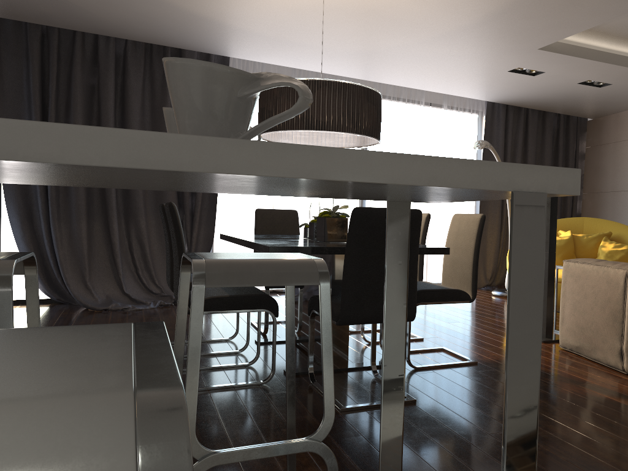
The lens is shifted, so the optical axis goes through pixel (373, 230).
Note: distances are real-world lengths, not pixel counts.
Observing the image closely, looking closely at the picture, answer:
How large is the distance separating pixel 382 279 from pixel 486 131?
17.1ft

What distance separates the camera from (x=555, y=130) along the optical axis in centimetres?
802

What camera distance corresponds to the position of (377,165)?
2.26ft

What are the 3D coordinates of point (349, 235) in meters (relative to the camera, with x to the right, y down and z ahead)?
(-0.11, 0.03, 2.51)

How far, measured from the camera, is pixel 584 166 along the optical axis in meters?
8.26

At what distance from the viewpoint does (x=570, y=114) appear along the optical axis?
7.83m

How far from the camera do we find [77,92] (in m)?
4.98

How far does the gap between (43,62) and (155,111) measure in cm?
102

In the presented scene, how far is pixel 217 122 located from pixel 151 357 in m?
0.39

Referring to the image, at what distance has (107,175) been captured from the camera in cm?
70

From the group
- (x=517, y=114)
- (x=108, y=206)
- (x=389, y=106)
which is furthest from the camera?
(x=517, y=114)

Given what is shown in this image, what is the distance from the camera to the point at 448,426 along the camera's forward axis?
7.86ft

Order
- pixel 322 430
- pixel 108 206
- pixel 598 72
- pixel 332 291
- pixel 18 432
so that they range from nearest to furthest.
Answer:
pixel 18 432 < pixel 322 430 < pixel 332 291 < pixel 108 206 < pixel 598 72

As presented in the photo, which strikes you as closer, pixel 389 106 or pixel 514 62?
pixel 514 62

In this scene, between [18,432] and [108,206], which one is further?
[108,206]

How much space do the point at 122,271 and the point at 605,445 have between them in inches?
176

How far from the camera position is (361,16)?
13.9ft

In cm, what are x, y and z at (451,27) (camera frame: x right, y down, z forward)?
(64, -166, 443)

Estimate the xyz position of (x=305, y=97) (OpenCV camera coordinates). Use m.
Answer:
(-0.09, -0.17, 0.70)

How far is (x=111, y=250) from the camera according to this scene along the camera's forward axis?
5169mm

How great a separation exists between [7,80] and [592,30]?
5.30 meters

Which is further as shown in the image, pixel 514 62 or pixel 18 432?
pixel 514 62

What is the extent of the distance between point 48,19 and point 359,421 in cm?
431
